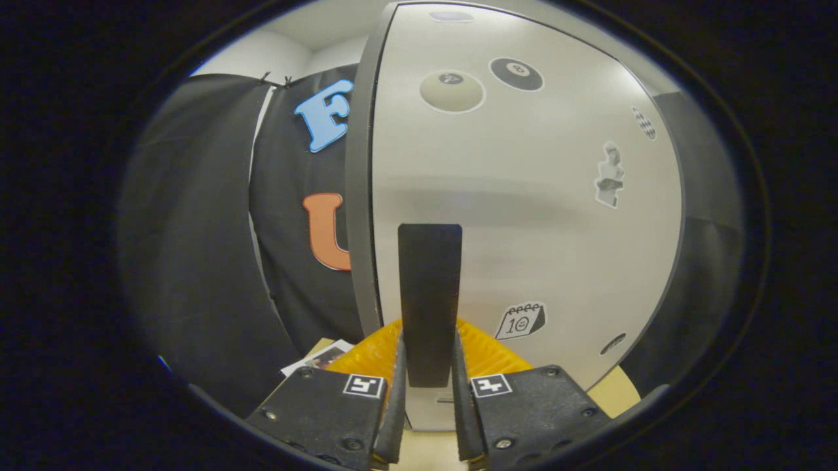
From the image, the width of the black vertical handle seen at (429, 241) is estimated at 3.0 cm.
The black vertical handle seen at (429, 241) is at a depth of 10.3 cm.
